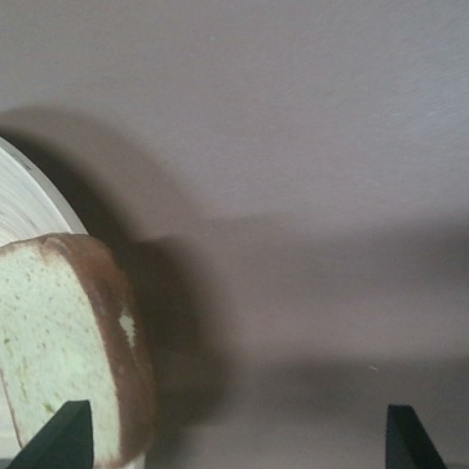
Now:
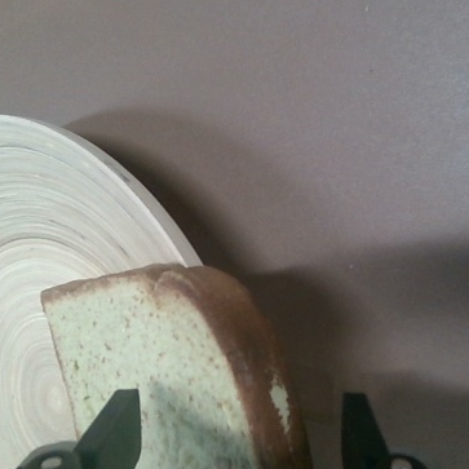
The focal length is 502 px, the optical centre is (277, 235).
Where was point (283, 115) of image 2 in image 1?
[155, 117]
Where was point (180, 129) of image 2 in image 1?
[78, 125]
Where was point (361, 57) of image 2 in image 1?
[208, 75]
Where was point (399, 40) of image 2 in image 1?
[234, 64]
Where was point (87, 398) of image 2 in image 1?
[6, 341]
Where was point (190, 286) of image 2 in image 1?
[64, 247]
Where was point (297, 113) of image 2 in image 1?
[165, 116]
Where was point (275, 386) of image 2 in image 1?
[124, 316]
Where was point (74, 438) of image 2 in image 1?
[2, 379]
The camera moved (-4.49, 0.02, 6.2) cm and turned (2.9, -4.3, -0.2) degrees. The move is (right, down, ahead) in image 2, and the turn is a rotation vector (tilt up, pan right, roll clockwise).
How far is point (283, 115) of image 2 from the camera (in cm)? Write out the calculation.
In image 1: (155, 117)
Lens distortion: small
Corrected for the turn = (155, 117) rotated by (-2.9, 4.3, 0.2) degrees = (196, 145)
Shift in x = 196 - 283 = -87 px
Pixels from centre = 196 - 277 = -81 px
Depth = (focal length * move right - pixels from centre * move ahead) / shift = (502 * (-4.49) - (-81) * 6.2) / (-87) = (-2253.98 - (-502.2)) / (-87) = -1751.78 / (-87) = 20.1 cm
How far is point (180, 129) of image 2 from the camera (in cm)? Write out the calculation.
In image 1: (78, 125)
Lens distortion: small
Corrected for the turn = (78, 125) rotated by (-2.9, 4.3, 0.2) degrees = (122, 153)
Shift in x = 122 - 180 = -58 px
Pixels from centre = 122 - 277 = -155 px
Depth = (focal length * move right - pixels from centre * move ahead) / shift = (502 * (-4.49) - (-155) * 6.2) / (-58) = (-2253.98 - (-961)) / (-58) = -1292.98 / (-58) = 22.3 cm
